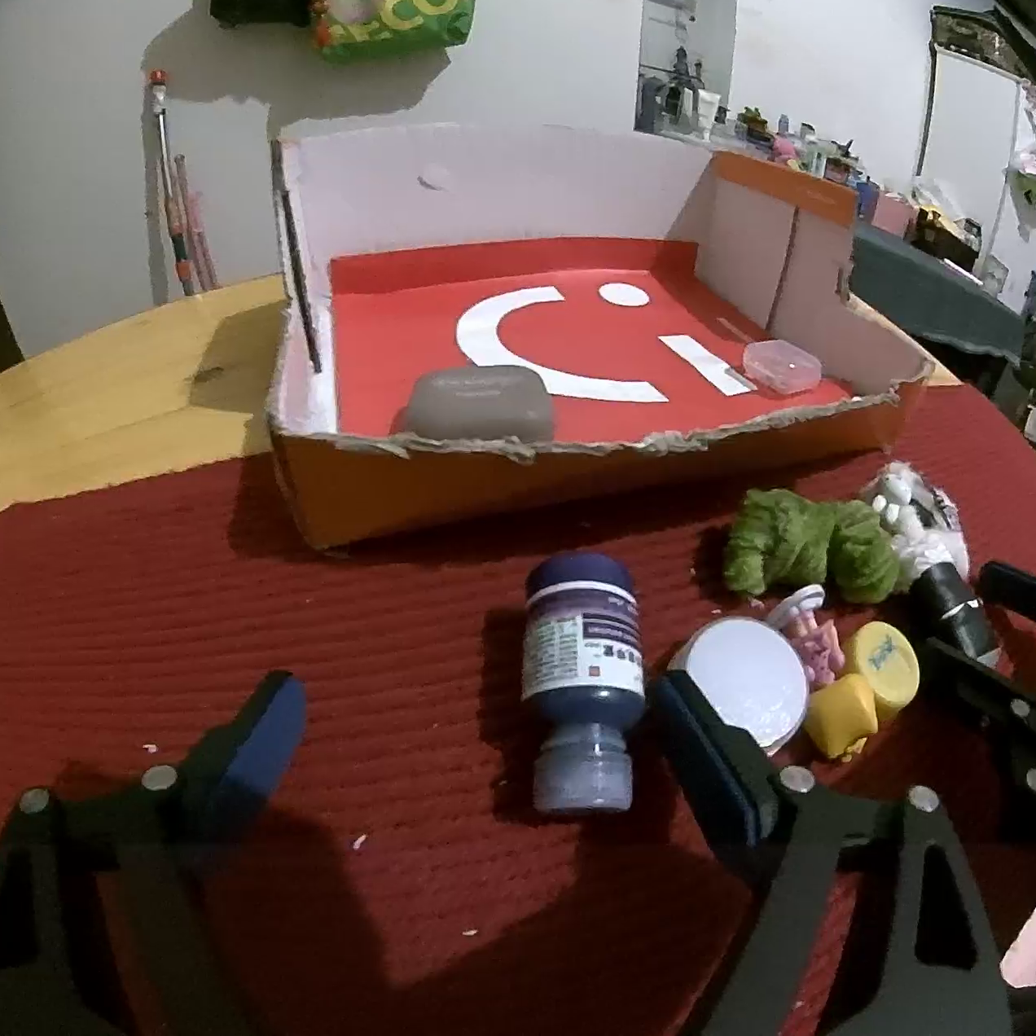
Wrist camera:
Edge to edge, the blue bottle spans 1 inch.
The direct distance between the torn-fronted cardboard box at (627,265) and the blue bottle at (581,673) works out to 12 inches.
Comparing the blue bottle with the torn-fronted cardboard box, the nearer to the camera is the blue bottle.
